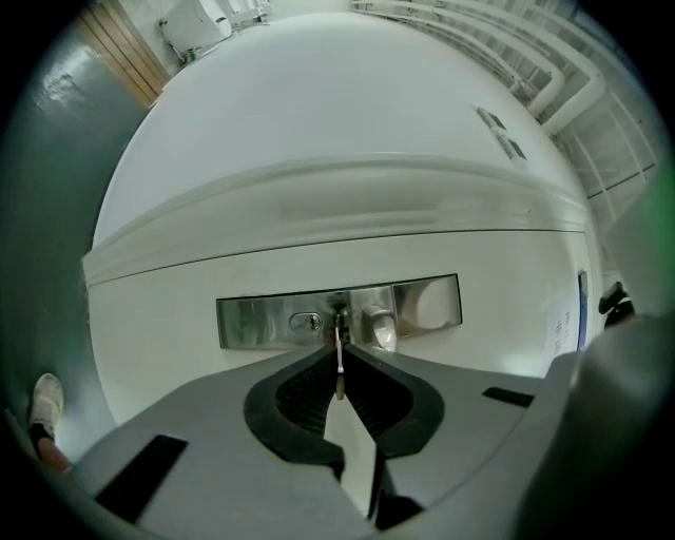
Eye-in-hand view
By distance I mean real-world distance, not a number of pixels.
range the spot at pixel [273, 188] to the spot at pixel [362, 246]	131 mm.
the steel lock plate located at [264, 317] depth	171 mm.
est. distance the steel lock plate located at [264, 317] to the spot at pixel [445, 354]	235 mm.
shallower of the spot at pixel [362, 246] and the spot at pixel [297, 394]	The spot at pixel [297, 394].
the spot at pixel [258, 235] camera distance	184 mm.
